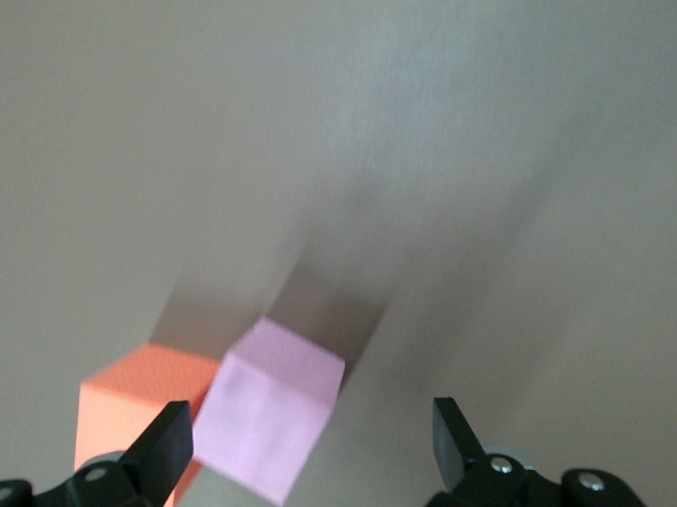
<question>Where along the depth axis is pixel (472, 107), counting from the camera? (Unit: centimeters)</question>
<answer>It's roughly 21.6 centimeters from the lens.</answer>
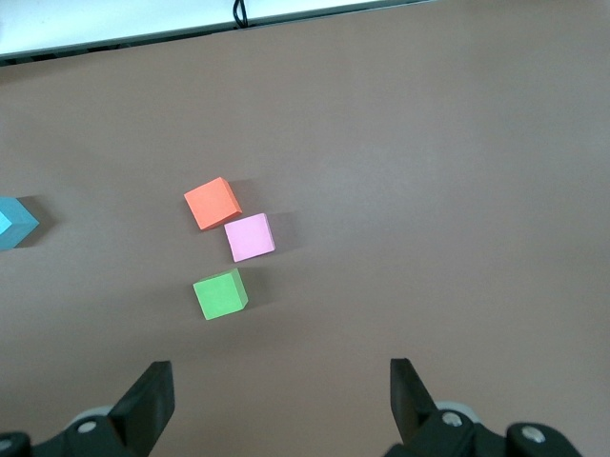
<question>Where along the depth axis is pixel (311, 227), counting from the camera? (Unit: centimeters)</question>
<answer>It's roughly 61.7 centimeters from the lens.</answer>
